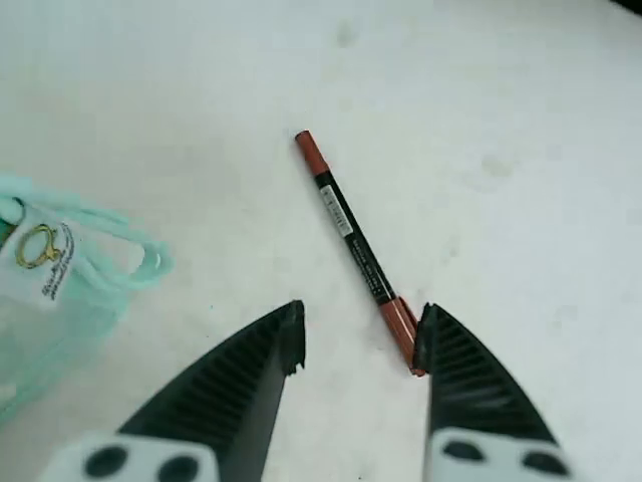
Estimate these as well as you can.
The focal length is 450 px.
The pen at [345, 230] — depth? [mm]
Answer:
250
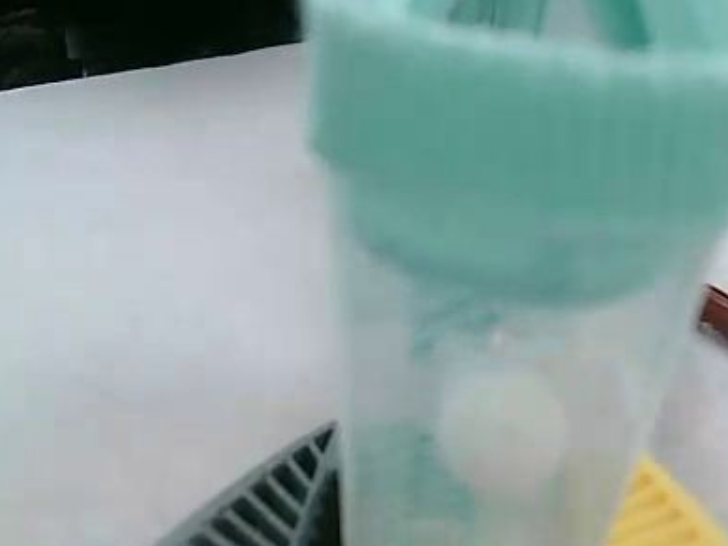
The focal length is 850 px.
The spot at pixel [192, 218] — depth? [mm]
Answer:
378
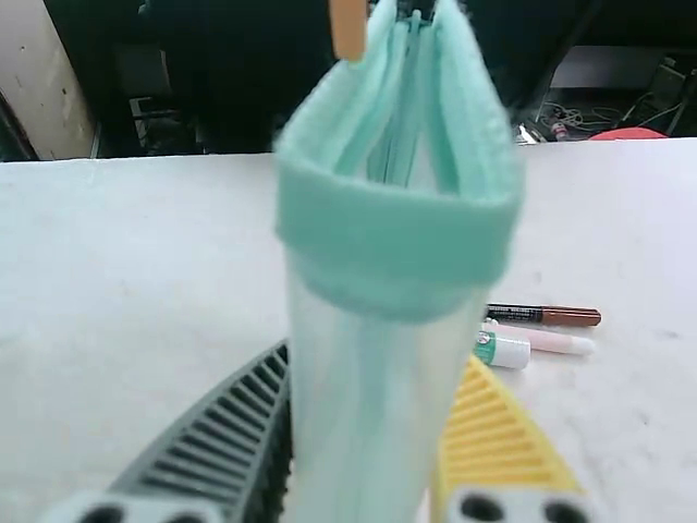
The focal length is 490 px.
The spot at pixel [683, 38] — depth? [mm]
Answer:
2070
